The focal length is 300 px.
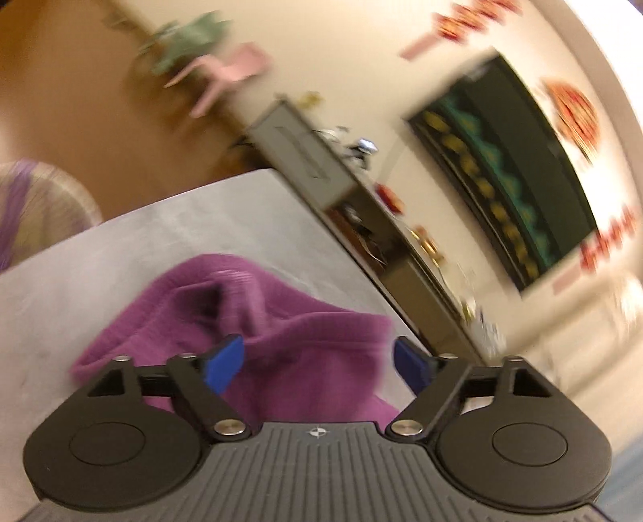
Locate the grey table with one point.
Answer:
(101, 249)

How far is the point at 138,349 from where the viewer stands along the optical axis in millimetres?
141

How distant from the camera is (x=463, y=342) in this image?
164.1cm

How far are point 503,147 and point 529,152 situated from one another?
0.621 ft

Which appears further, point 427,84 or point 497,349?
point 497,349

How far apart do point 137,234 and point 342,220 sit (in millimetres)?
1425

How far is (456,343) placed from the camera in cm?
165.3

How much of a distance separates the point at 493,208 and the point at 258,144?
4.608 ft

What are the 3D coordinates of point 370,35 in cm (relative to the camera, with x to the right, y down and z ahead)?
(30.6, -144.3, 139.3)

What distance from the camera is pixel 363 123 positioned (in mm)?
1630

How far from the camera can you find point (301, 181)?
4.936 feet

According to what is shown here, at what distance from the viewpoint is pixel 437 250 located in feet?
5.899

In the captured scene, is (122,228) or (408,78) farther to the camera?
(408,78)

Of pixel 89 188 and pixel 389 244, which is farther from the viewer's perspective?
pixel 389 244

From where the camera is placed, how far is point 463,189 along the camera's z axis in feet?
5.170

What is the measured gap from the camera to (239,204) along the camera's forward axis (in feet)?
1.169

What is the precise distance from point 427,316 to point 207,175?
1.373 meters

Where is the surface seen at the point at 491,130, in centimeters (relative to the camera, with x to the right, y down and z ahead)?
(99.1, -81.7, 139.4)
